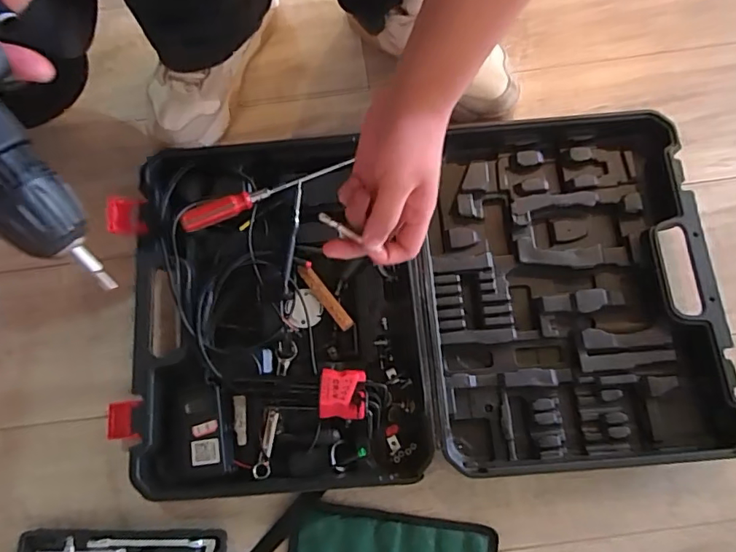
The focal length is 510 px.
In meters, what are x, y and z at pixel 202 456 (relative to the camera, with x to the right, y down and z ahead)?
(-0.182, 0.198, 0.554)

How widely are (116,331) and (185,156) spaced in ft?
0.794

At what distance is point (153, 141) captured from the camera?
0.661 metres

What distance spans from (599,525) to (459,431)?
18.6cm

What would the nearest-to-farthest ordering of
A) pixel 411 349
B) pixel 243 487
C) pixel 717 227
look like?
pixel 243 487
pixel 411 349
pixel 717 227

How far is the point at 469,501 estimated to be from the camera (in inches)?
22.77

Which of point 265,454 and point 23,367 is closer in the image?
point 265,454

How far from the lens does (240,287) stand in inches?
23.73

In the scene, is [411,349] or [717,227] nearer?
[411,349]

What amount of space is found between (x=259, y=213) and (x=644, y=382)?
499mm

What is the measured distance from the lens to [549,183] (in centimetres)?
66.3

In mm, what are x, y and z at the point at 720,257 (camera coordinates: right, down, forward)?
(476, -25, 693)

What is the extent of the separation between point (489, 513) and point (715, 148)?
0.606m

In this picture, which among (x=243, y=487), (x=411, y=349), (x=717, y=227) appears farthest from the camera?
(x=717, y=227)

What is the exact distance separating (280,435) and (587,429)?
352mm

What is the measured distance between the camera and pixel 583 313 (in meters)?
0.624

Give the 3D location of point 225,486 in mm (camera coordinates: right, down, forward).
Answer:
(-154, 229, 548)

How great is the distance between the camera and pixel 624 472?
58.7 cm

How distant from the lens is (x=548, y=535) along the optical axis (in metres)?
0.566

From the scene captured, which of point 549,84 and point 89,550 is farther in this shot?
point 549,84

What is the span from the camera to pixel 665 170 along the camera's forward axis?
2.194 feet

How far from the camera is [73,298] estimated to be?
2.159 feet

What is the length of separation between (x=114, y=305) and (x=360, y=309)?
32.6 cm
